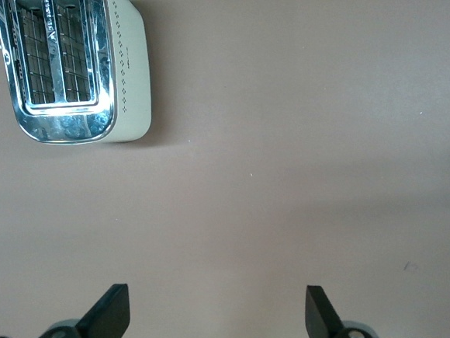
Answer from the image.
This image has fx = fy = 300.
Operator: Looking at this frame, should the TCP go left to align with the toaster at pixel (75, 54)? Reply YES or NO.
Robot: YES
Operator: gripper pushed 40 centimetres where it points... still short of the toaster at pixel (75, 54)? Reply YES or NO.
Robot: NO
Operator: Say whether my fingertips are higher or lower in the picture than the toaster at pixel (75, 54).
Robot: lower
